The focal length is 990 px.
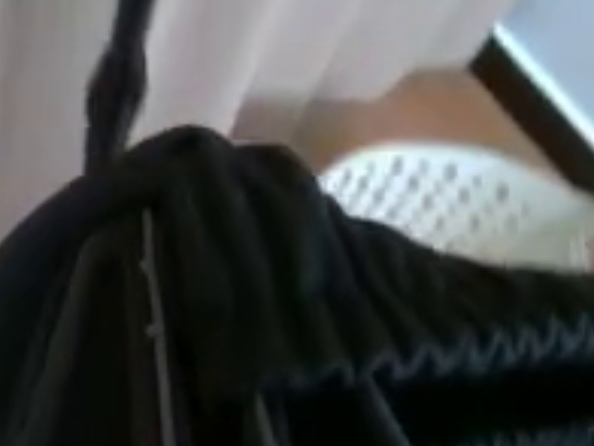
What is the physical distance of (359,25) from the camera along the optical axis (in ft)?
4.563

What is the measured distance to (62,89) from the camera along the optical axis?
3.315 feet

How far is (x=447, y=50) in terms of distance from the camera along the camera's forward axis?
66.22 inches

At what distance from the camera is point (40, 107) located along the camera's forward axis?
3.406ft

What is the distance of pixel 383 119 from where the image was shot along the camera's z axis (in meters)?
1.689

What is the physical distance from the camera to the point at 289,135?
5.262 ft

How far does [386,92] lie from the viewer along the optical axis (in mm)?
1713

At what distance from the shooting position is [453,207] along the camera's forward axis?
134.6 cm
